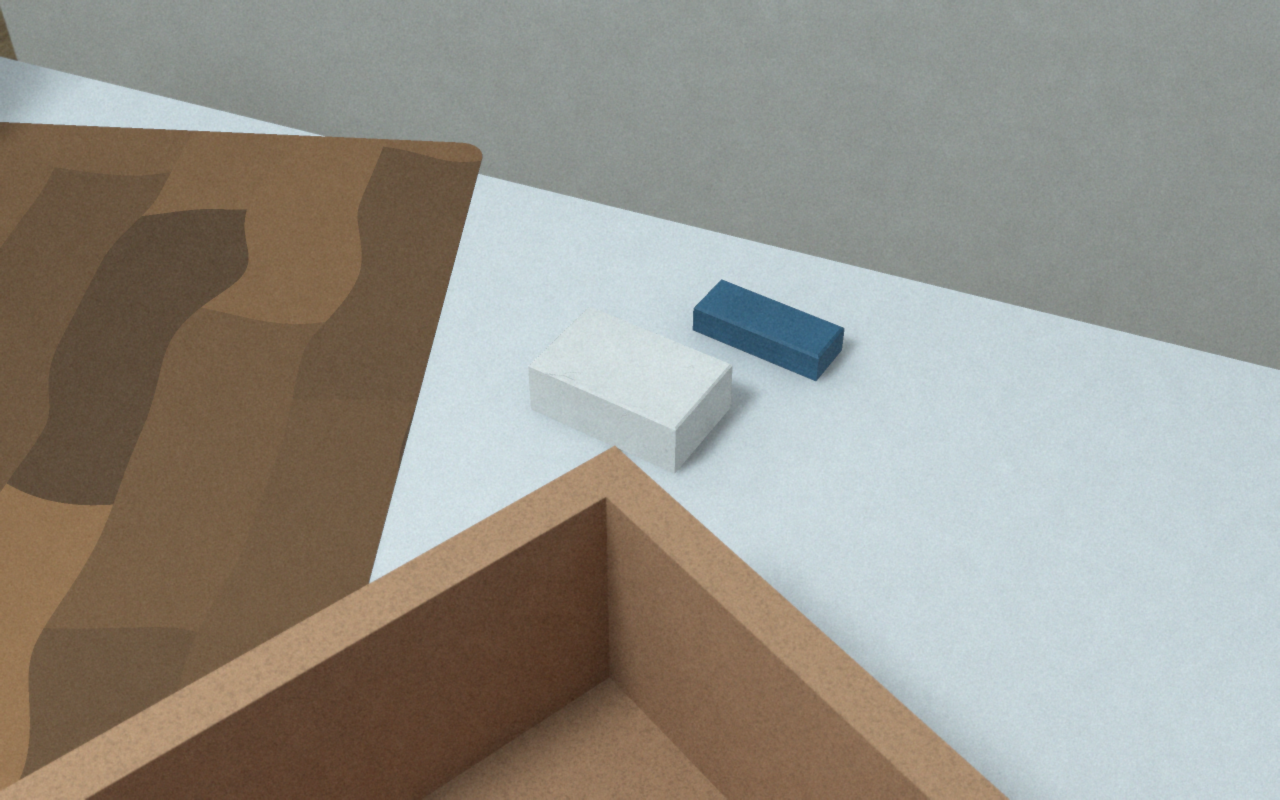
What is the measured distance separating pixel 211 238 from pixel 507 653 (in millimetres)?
256

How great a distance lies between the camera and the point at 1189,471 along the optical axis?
1.553 ft

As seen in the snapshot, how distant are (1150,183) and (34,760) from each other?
0.565 metres

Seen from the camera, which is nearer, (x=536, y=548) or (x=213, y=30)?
(x=536, y=548)

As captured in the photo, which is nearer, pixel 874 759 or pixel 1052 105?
pixel 874 759

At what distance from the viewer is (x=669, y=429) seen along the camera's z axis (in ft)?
1.508

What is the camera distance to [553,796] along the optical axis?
1.263 ft

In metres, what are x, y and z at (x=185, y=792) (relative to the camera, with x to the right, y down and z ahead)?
(-0.097, 0.084, 0.322)

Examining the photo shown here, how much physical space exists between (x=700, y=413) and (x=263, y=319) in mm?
163

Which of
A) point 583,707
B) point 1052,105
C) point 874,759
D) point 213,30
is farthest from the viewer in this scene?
point 213,30

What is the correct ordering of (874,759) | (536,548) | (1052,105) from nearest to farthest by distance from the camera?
(874,759), (536,548), (1052,105)

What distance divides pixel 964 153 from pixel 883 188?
50mm

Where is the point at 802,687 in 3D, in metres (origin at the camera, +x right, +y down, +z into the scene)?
(0.035, 0.062, 0.325)

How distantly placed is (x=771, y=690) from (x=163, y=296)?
29.7 cm

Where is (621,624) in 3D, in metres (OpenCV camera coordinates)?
(-0.005, 0.058, 0.389)

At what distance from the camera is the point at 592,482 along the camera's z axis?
36.6 centimetres

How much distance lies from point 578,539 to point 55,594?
17.1 centimetres

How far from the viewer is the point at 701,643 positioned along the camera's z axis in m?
0.356

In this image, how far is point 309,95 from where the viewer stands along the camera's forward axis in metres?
0.911

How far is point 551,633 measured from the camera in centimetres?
38.0

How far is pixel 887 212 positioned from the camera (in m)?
0.804

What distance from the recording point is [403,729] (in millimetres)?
362

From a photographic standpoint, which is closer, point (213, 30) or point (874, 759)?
point (874, 759)
